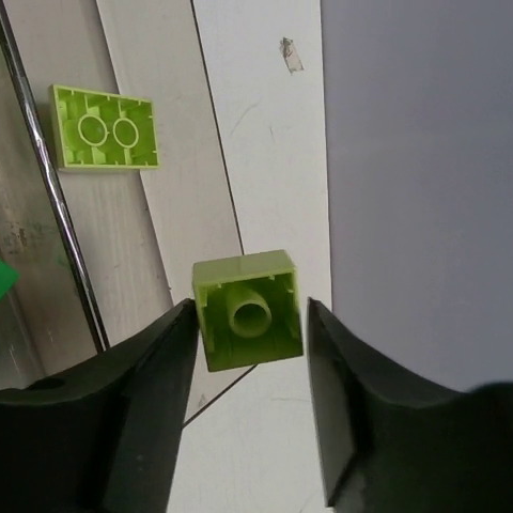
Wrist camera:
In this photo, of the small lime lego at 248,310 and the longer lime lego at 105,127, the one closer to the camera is the small lime lego.
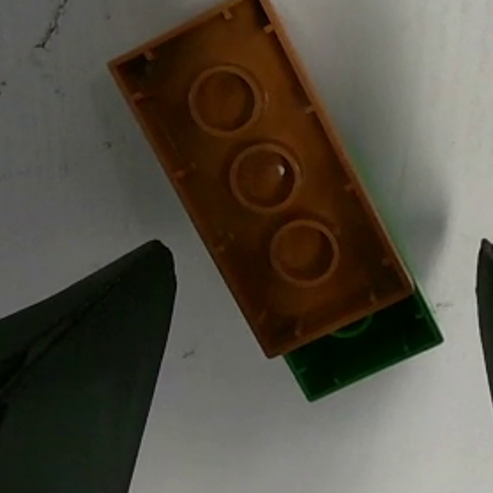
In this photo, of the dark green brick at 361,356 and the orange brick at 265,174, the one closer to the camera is the orange brick.
